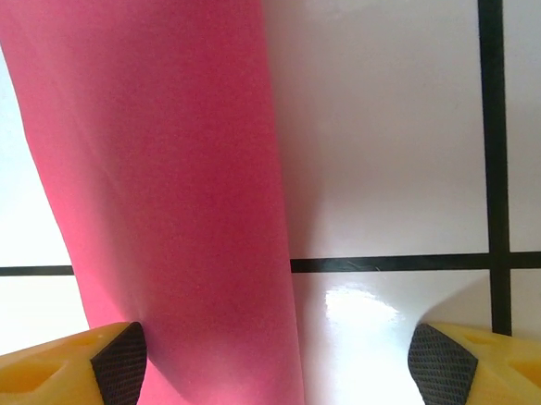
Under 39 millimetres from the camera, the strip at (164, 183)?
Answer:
no
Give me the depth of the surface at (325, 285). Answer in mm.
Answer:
I'd estimate 93 millimetres.
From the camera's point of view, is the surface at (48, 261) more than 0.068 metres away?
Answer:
yes
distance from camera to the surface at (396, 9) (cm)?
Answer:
6.9 centimetres or so.
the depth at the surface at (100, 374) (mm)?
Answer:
Somewhere near 72 millimetres.
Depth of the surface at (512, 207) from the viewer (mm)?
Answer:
Depth: 73 millimetres.
